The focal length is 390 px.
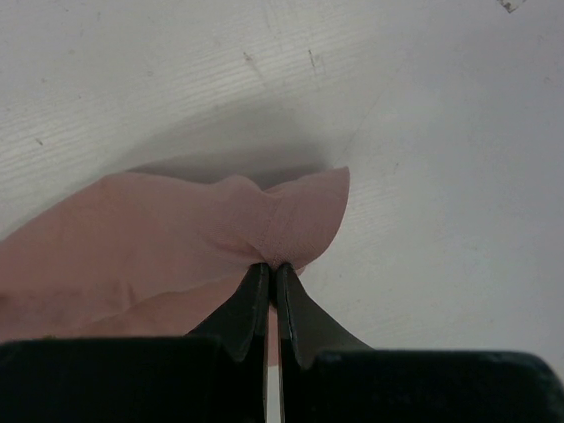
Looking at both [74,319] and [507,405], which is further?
[74,319]

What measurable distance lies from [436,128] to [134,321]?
0.265 meters

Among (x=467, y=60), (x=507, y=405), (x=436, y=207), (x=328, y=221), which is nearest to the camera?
(x=507, y=405)

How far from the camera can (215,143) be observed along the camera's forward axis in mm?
276

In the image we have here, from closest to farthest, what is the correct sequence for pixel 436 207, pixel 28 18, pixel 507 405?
pixel 507 405
pixel 28 18
pixel 436 207

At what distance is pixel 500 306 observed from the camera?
33.1 cm

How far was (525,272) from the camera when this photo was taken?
0.324 m

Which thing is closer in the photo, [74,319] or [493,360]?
[493,360]

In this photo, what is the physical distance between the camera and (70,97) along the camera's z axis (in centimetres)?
26.1

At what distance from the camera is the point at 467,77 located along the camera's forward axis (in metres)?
0.279

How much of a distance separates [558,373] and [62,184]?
17.68 inches

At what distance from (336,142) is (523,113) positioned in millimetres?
140

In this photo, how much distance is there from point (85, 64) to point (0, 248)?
14.0 cm

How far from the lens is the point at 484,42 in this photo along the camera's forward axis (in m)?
0.274

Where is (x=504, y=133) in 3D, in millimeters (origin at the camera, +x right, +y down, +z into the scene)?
(164, -57, 292)

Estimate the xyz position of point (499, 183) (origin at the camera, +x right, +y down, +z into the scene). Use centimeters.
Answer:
(16.6, -2.1, 30.2)

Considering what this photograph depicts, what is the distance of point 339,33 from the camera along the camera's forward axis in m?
0.265

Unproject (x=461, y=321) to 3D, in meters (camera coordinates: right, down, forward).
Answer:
(0.152, 0.093, 0.331)

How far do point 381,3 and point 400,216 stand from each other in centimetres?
14.8

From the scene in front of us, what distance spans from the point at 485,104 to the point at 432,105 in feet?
0.130

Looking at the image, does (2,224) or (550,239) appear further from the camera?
(550,239)

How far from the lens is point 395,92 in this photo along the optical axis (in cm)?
27.8

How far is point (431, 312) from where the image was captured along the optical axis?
1.070ft
